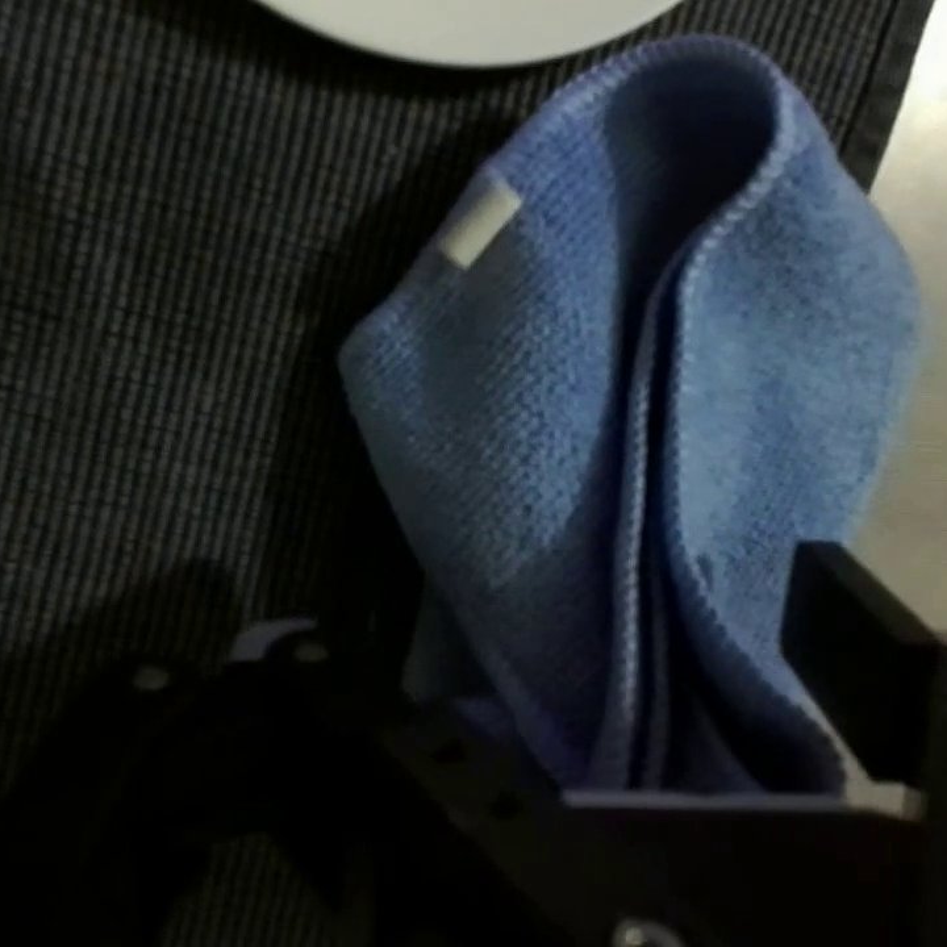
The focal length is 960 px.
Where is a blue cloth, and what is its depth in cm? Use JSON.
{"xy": [629, 383], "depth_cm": 15.6}
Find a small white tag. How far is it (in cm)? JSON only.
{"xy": [483, 221], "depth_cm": 15.2}
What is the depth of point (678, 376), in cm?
14.8
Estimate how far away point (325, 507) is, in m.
0.18
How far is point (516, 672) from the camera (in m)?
0.15
